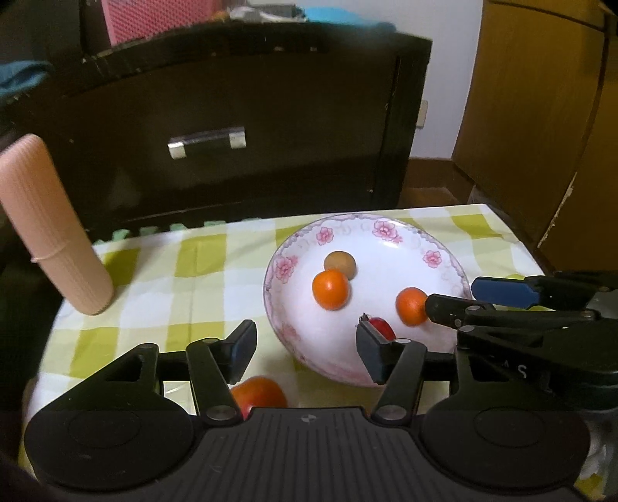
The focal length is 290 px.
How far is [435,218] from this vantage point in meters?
0.34

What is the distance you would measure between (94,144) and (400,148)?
1.334 feet

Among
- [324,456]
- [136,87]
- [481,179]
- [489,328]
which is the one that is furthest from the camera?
[481,179]

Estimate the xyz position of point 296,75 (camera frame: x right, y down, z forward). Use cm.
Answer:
(-1.3, -20.5, 27.4)

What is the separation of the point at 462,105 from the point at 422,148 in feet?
0.68

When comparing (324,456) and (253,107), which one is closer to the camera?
(324,456)

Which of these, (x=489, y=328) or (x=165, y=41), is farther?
(x=165, y=41)

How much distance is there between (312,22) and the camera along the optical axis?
22.9 centimetres

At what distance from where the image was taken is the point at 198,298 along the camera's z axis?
265mm

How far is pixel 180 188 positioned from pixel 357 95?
9.90 inches

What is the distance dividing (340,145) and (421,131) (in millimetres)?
588

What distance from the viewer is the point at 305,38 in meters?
0.24

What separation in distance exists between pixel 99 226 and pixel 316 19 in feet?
1.51

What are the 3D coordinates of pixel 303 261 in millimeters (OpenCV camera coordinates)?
(-4, 1, 280)

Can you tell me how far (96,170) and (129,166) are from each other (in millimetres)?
50

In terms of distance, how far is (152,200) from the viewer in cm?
34.1

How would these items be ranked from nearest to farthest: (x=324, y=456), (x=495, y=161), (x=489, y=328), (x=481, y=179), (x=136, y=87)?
1. (x=324, y=456)
2. (x=489, y=328)
3. (x=136, y=87)
4. (x=495, y=161)
5. (x=481, y=179)

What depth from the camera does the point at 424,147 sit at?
2.729 feet

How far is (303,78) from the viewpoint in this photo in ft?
0.91

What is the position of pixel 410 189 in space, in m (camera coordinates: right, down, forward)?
(0.348, -0.242, 0.920)

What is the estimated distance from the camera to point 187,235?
0.32 metres

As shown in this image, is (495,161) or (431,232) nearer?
(431,232)

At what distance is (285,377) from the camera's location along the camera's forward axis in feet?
0.71
